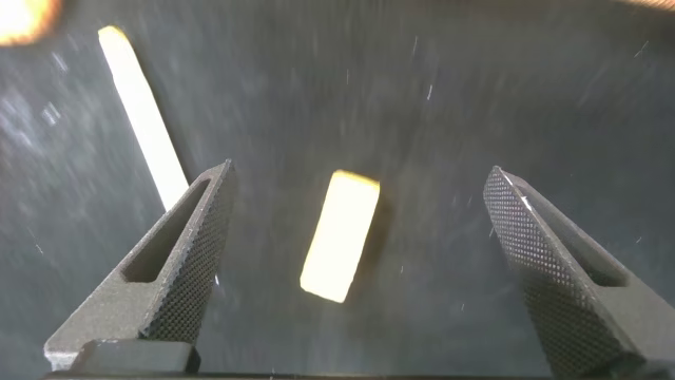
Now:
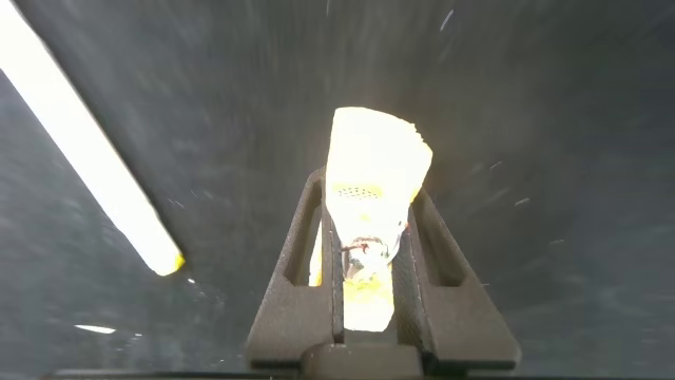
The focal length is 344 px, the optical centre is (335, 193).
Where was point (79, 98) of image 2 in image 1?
[161, 129]
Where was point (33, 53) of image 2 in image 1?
[139, 96]
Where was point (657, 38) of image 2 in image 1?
[585, 115]
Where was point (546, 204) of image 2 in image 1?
hidden
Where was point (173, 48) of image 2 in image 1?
[235, 99]
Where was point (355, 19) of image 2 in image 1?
[365, 88]
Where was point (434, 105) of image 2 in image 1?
[421, 152]
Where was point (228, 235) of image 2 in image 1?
[252, 245]
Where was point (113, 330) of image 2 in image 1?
hidden
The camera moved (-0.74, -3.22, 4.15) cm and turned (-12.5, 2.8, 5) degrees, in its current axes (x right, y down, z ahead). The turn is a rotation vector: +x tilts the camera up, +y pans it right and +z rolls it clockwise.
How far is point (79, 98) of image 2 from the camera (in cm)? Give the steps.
Same point in image 1: (161, 129)
Lens distortion: small
Corrected for the turn = (161, 129) rotated by (12.5, -2.8, -5) degrees = (118, 62)
Shift in x = 118 - 79 = 39 px
Pixels from centre = 118 - 335 = -217 px
Depth = (focal length * move right - pixels from centre * move ahead) / shift = (344 * (-0.74) - (-217) * 4.15) / 39 = (-254.56 - (-900.55)) / 39 = 645.99 / 39 = 16.6 cm
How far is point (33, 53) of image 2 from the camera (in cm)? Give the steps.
Same point in image 1: (139, 96)
Lens distortion: small
Corrected for the turn = (139, 96) rotated by (12.5, -2.8, -5) degrees = (85, 25)
Shift in x = 85 - 33 = 52 px
Pixels from centre = 85 - 335 = -250 px
Depth = (focal length * move right - pixels from centre * move ahead) / shift = (344 * (-0.74) - (-250) * 4.15) / 52 = (-254.56 - (-1037.5)) / 52 = 782.94 / 52 = 15.1 cm
